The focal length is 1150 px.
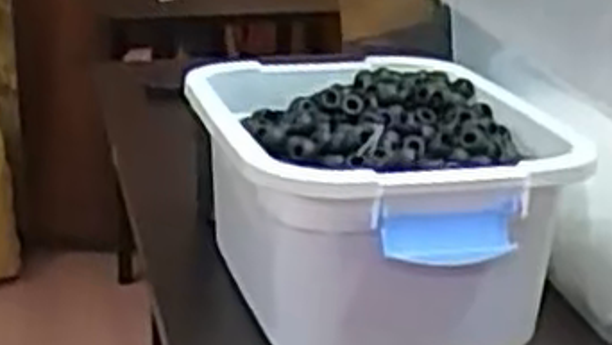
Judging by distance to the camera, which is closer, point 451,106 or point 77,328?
point 451,106

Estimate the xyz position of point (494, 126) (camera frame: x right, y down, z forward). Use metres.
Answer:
(0.109, -0.027, 0.676)

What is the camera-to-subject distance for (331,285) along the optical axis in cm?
59.7

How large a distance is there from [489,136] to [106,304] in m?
1.730

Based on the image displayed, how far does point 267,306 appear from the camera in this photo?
0.643 m

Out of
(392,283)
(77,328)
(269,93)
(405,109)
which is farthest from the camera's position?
(77,328)

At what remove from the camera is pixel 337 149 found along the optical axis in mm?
638

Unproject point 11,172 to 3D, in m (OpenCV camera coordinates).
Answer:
(-0.623, -0.001, 2.399)

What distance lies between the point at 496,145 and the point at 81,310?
174.2cm

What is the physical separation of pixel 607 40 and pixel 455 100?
0.385 ft

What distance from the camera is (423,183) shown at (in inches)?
22.42

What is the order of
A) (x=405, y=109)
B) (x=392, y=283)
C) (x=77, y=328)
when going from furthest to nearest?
(x=77, y=328)
(x=405, y=109)
(x=392, y=283)

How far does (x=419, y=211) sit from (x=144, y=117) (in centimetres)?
64.4

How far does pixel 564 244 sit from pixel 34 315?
5.774ft

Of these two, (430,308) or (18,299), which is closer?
(430,308)

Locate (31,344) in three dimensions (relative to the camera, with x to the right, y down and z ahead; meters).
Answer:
(-0.540, 0.338, 2.219)

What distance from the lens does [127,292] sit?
92.11 inches

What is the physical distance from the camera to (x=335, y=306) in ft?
1.979

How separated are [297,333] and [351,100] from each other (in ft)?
0.469

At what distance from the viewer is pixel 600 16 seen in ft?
2.398

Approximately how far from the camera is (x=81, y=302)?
7.549 ft

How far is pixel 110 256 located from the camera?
2.416 m

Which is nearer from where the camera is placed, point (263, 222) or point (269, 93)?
point (263, 222)
